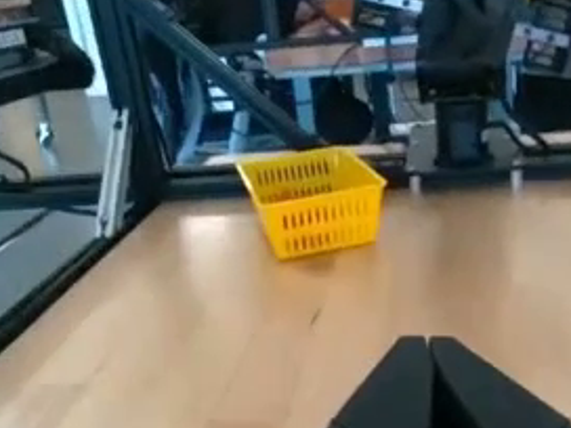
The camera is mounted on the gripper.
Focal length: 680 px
How far is the spot at pixel column 5, row 315 from where the picture was taken? Report lengths in inches.
22
What is the depth value of the spot at pixel column 557, row 355? Report lengths in inches.
16
What's the camera's distance to the spot at pixel column 3, row 89? Report lengths in inches.
34
Do you think the spot at pixel column 204, row 280 or the spot at pixel column 265, row 326 is closer to the camera?
spot at pixel column 265, row 326
Where along the depth axis is the spot at pixel column 320, row 173, counting from the camera? Report lengths in inches.
28
How far is the spot at pixel column 557, row 355 located from the spot at pixel column 320, row 173? Report lengths in inches.
14
